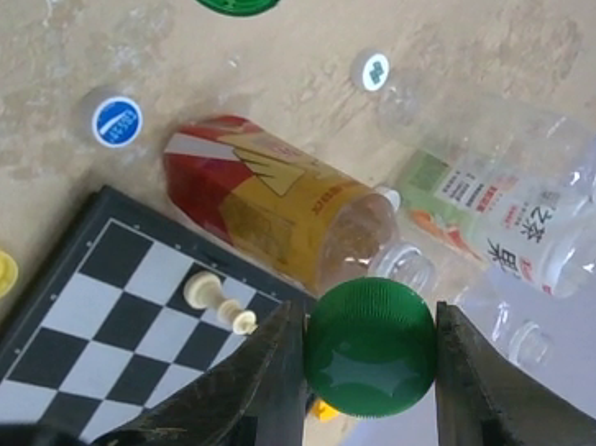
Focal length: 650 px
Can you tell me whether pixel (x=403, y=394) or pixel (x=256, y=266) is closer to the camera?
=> Pretty sure it's pixel (x=403, y=394).
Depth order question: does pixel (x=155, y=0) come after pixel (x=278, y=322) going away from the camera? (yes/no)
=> Yes
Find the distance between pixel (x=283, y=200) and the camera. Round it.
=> 0.34 m or so.
